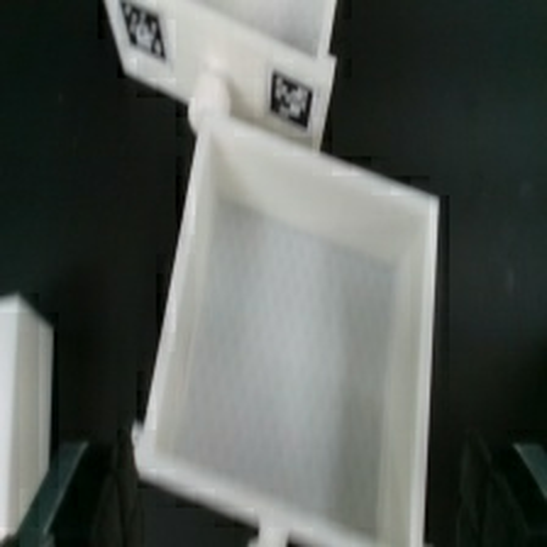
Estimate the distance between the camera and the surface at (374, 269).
~7.9in
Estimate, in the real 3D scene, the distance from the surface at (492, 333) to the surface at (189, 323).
~6.0in
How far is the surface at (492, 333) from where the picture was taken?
~7.9in
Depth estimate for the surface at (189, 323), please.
~6.9in
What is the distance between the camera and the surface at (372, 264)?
~7.9in
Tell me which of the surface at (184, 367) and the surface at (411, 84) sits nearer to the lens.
The surface at (184, 367)
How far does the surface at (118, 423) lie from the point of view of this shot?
~7.1in
